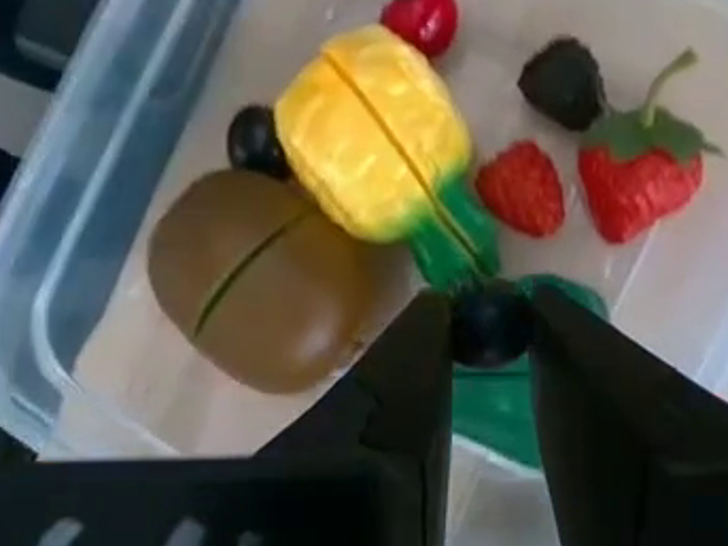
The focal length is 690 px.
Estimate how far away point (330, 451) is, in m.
0.060
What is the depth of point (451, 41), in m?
0.209
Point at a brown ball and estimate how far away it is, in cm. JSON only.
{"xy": [260, 273], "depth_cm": 17.5}
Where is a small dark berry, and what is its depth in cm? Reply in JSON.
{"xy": [491, 306], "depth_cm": 10.2}
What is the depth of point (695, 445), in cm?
6.0
